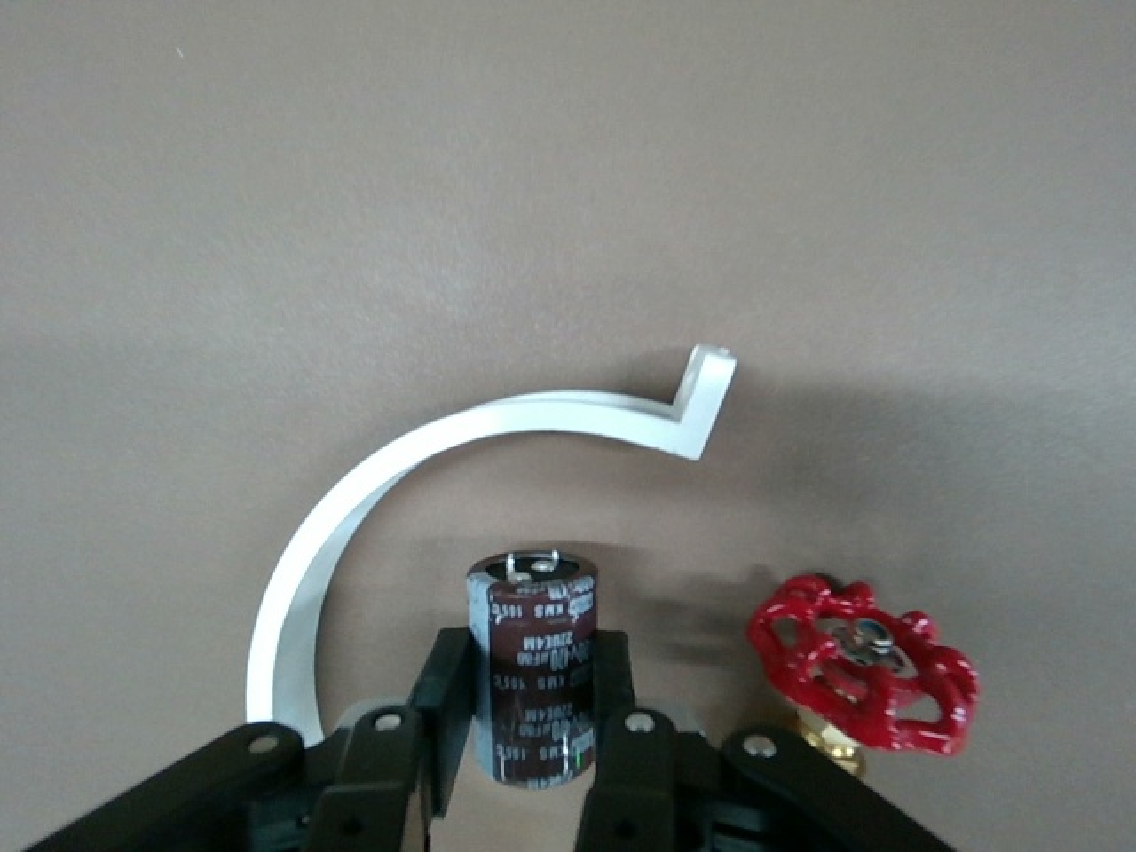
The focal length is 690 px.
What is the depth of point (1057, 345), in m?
0.179
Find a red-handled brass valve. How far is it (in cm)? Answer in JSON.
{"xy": [870, 670], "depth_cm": 14.8}
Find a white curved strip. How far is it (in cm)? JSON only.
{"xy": [281, 655], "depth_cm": 17.8}
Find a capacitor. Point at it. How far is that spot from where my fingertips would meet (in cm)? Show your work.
Where the fingertips would meet: at (530, 693), depth ~ 16.4 cm
Capacitor: at (535, 595), depth ~ 14.5 cm
Ahead = object depth - fingertip depth = 14.5 - 16.4 = -1.9 cm
Right of the fingertips ~ 0.2 cm
Down from the fingertips ~ -2.8 cm
Distance = sqrt(ahead**2 + right**2 + down**2) = sqrt((-1.9)**2 + 0.2**2 + (-2.8)**2) = 3.4 cm
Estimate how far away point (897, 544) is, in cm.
18.5
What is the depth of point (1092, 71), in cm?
17.4
